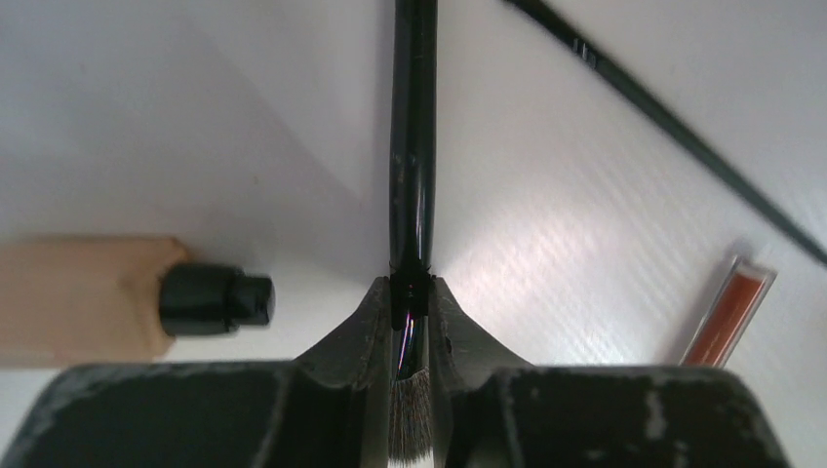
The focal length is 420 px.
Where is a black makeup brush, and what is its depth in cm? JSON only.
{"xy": [414, 36], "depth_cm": 11.3}
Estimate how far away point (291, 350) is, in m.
0.158
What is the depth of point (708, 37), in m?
0.120
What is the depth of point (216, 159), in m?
0.128
